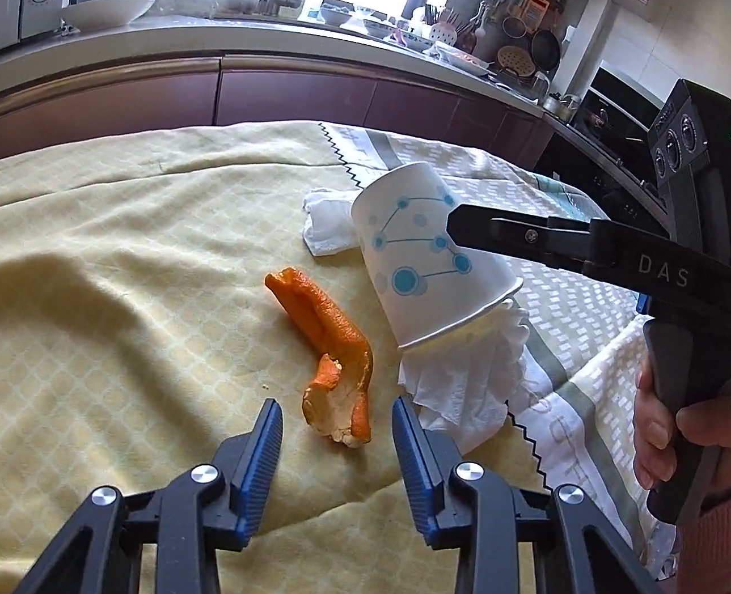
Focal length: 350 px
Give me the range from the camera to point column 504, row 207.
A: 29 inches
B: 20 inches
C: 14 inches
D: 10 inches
C
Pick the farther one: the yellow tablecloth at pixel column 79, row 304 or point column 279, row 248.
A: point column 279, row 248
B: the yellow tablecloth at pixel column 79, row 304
A
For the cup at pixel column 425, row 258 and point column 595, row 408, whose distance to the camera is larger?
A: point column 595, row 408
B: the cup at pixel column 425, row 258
A
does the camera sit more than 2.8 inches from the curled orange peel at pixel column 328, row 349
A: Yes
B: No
A
